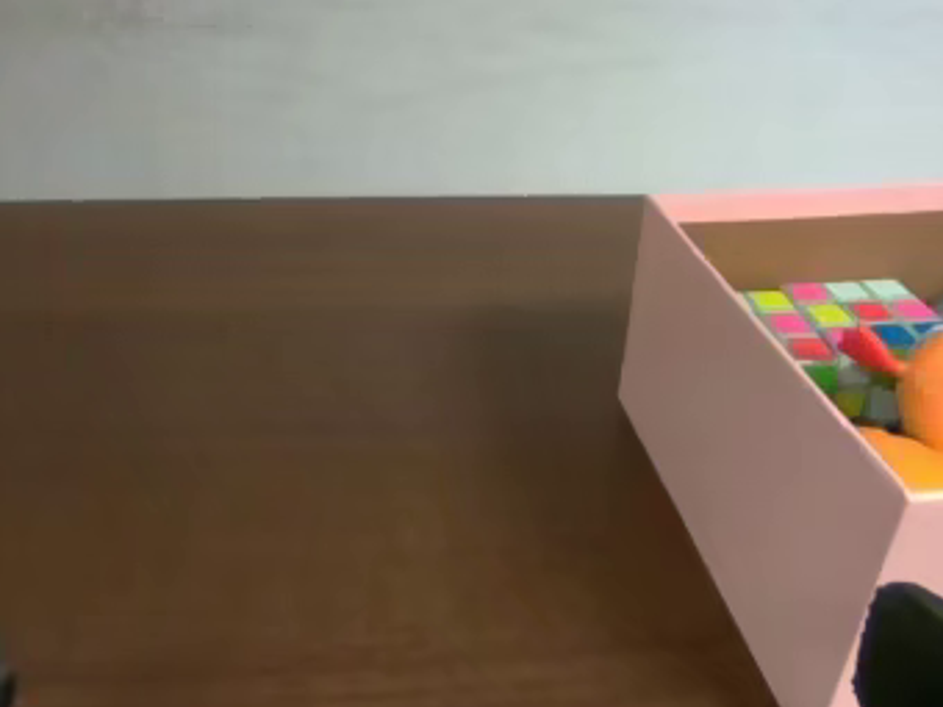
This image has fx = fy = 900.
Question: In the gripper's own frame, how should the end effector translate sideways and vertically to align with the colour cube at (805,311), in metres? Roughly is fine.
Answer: 0.15m right / 0.09m down

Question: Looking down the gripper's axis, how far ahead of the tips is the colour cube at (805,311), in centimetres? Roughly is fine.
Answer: 27cm

